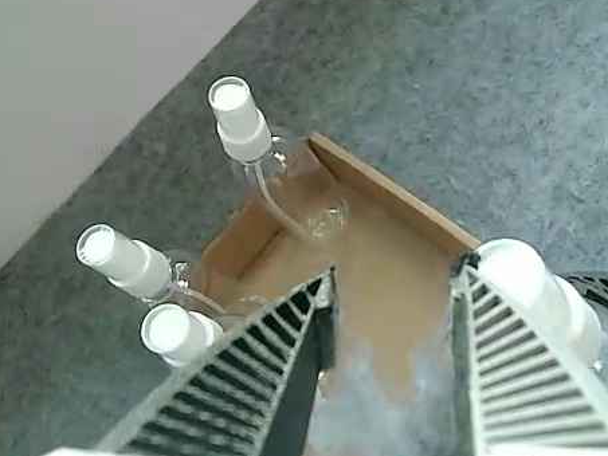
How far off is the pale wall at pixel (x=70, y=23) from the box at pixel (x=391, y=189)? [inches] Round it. They're about 9 inches apart.
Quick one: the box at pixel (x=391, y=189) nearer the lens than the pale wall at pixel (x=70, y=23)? Yes
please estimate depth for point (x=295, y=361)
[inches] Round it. It's roughly 4 inches from the lens.
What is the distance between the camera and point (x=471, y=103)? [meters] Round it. The camera is 0.37 meters from point (x=471, y=103).
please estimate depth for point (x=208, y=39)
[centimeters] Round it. 47 centimeters.
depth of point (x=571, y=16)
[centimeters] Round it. 37 centimeters.
